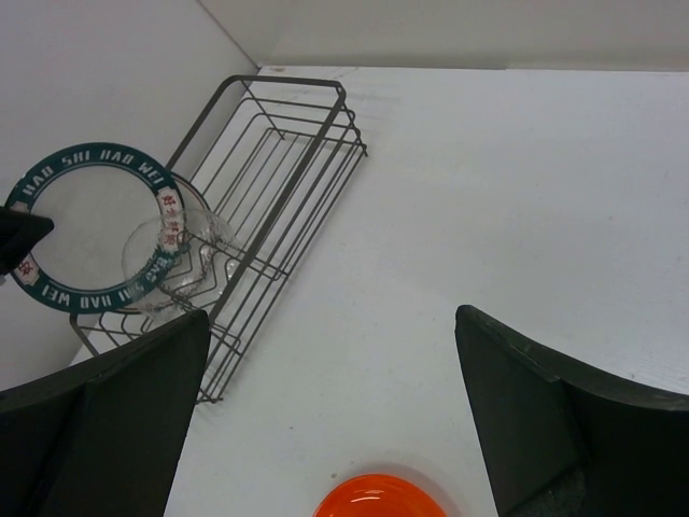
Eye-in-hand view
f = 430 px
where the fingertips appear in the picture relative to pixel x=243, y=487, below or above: above
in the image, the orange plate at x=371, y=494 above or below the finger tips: below
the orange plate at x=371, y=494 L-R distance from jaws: right by 27 mm
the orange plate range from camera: 366 mm
